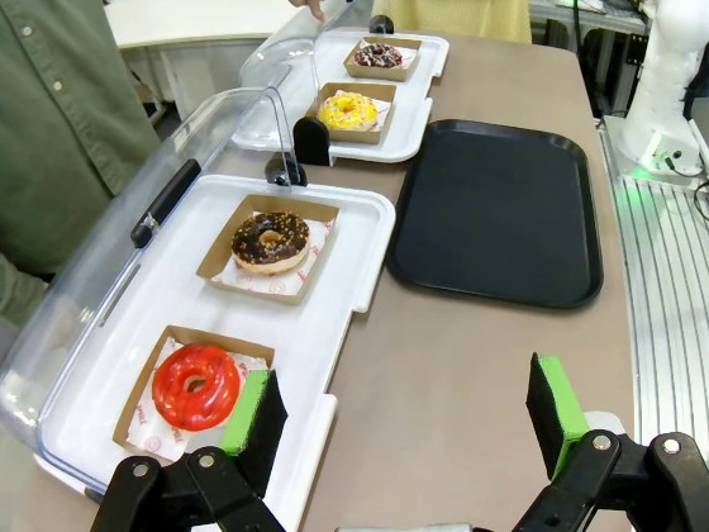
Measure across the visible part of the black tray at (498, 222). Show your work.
Actual span: about 26.7 cm
Opposite edges: (400, 195), (596, 228)
Span in pixels = sqrt((596 - 400)^2 + (228 - 195)^2) = 199 px
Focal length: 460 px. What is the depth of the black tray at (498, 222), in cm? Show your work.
Distance from the camera = focal length * actual span / span in pixels = 460 * 26.7 / 199 = 61.7 cm
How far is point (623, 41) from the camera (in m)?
1.86
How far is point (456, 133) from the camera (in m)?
0.71
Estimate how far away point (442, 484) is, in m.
0.37
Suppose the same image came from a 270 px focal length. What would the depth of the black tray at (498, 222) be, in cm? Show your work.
Distance from the camera = focal length * actual span / span in pixels = 270 * 26.7 / 199 = 36.2 cm
